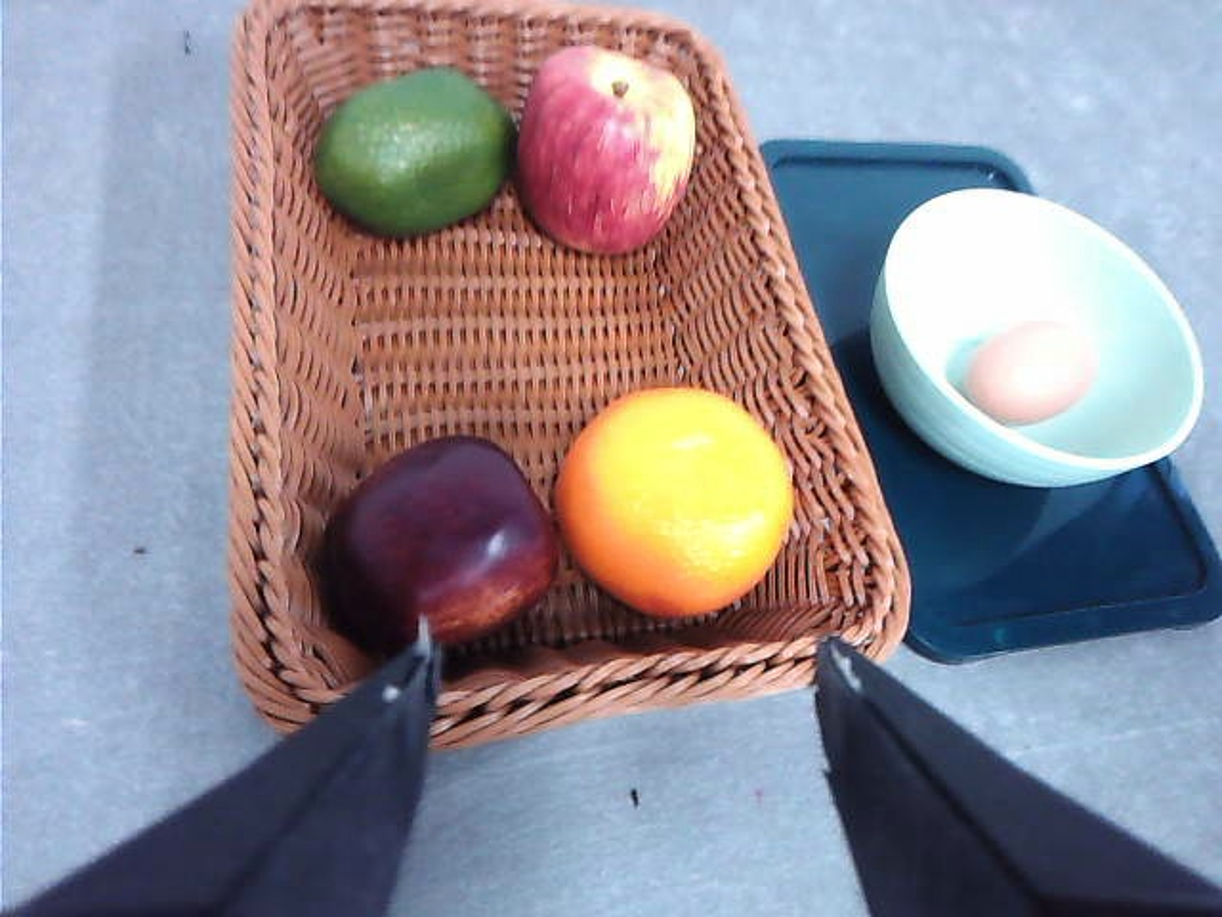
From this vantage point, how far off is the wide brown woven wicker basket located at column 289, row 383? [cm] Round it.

27 cm

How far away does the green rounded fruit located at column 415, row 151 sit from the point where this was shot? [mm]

321 mm

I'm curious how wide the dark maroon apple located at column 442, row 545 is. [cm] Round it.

7 cm

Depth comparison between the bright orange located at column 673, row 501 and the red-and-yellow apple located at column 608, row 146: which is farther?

the red-and-yellow apple

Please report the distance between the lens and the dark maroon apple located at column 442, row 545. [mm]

240 mm

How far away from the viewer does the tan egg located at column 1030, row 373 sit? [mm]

386 mm

